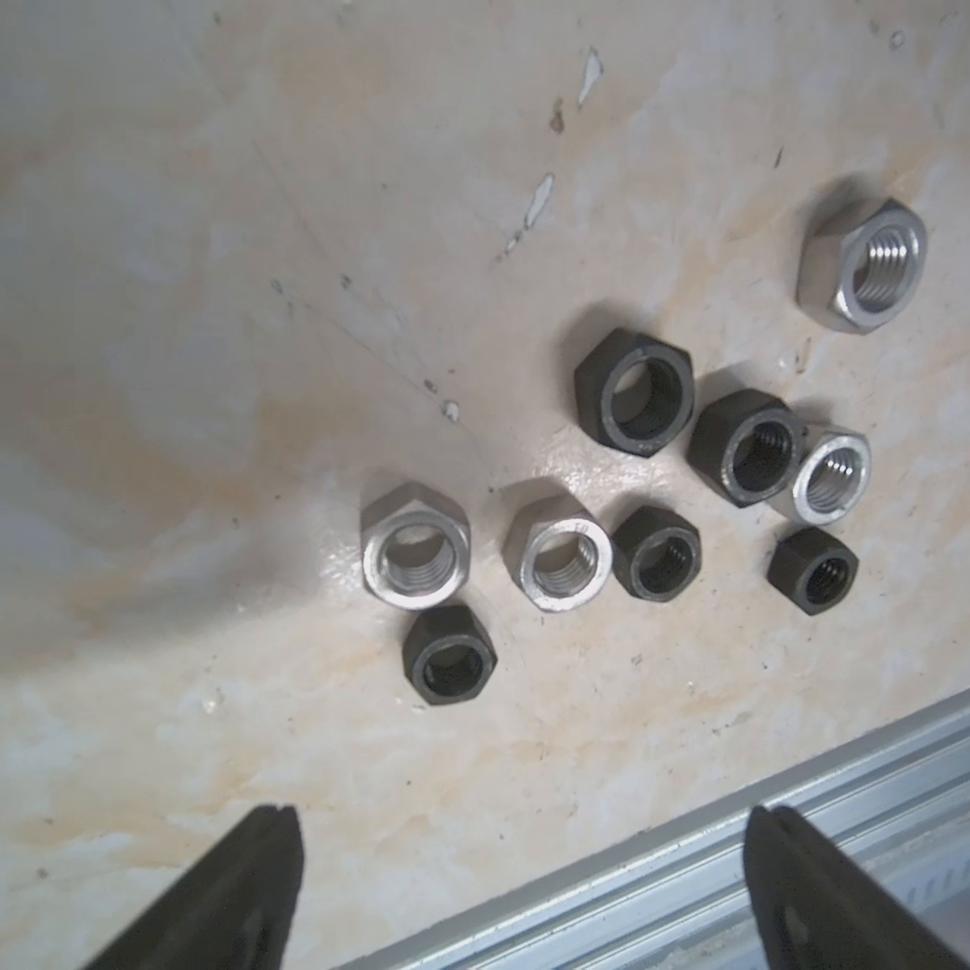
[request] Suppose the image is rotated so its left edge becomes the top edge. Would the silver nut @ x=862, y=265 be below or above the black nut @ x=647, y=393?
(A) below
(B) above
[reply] (A)
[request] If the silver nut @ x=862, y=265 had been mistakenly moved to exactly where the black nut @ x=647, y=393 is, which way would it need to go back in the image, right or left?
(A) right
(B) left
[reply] (A)
